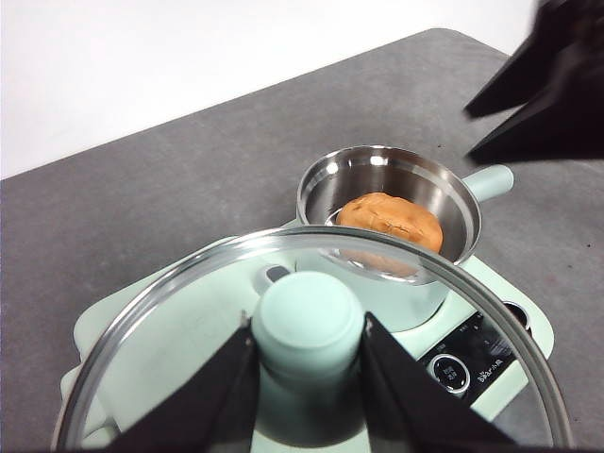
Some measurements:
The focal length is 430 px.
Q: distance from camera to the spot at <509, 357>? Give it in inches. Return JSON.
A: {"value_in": 14.4}
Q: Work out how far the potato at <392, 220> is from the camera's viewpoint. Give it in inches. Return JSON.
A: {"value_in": 13.9}
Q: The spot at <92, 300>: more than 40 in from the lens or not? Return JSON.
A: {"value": false}
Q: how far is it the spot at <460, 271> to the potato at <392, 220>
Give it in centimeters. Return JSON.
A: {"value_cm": 18.6}
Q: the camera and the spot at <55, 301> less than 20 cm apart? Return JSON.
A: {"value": false}
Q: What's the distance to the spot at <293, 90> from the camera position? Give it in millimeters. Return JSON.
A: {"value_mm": 750}
